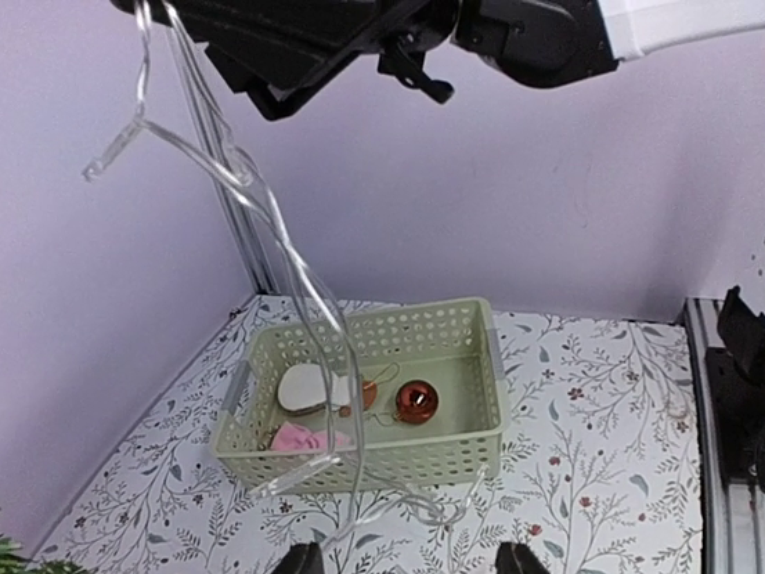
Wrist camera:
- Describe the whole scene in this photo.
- A pale green plastic basket with holes in its sides sits on a white surface printed with leaves and flowers. Inside it are a shiny red-brown ball, a white rounded item, something pink and a few other small things. Clear tubing or cord hangs in front, black equipment crosses the top, and pale walls stand behind.
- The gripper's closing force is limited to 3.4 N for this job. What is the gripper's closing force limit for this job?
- The closing force limit is 3.4 N.
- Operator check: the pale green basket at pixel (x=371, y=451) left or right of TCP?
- Left!
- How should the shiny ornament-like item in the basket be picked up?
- Grip it gently, since it may be fragile and its smooth surface could slip.
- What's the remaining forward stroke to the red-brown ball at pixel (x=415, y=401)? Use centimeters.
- About 35.6 centimetres along the axis.
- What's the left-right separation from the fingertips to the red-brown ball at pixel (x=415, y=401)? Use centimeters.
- 0.6 centimetres right to line up with the red-brown ball at pixel (x=415, y=401).
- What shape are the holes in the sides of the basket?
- Small and round
